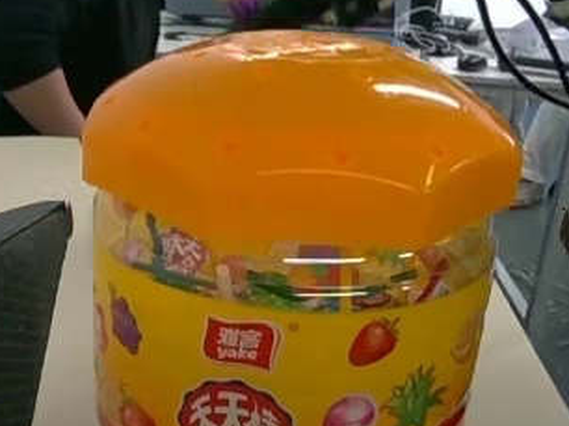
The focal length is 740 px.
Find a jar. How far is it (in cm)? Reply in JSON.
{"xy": [237, 272], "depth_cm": 19.3}
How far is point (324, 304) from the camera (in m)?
0.19
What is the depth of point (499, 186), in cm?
20.1
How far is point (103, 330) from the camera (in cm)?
22.8
